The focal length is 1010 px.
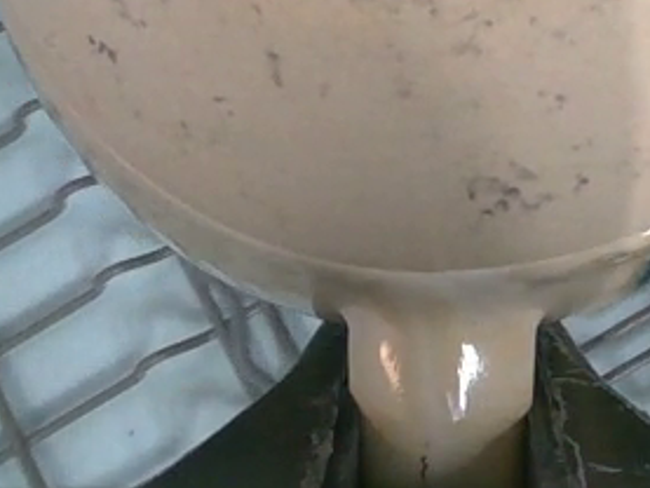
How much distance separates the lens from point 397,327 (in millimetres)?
97

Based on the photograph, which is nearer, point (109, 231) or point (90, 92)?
point (90, 92)

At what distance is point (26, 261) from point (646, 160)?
0.891 feet

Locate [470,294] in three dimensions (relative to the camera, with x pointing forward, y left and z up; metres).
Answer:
(0.091, -0.013, -0.005)

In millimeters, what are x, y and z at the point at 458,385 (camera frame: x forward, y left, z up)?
(96, -13, -14)

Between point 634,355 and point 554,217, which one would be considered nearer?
point 554,217

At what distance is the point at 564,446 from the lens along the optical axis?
0.089 m

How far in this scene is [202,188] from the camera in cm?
8.9

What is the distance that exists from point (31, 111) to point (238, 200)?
10.32 inches

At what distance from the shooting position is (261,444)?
93 millimetres

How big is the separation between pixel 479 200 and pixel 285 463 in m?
0.028

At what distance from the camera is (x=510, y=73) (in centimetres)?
7.9

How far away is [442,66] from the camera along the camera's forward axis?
0.079m

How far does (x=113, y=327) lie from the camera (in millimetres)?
317

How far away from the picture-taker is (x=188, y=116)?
8.6 cm

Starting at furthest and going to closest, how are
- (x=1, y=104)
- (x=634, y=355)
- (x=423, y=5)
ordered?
1. (x=1, y=104)
2. (x=634, y=355)
3. (x=423, y=5)

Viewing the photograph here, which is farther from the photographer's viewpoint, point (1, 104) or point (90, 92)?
point (1, 104)

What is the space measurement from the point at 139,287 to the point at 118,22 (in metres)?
0.236

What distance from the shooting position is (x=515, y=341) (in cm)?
9.7

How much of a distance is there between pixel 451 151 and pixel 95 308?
0.252 meters

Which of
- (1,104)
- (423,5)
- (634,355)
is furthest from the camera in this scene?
(1,104)

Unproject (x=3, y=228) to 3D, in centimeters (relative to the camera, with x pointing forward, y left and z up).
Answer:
(33.0, 9.8, 0.5)
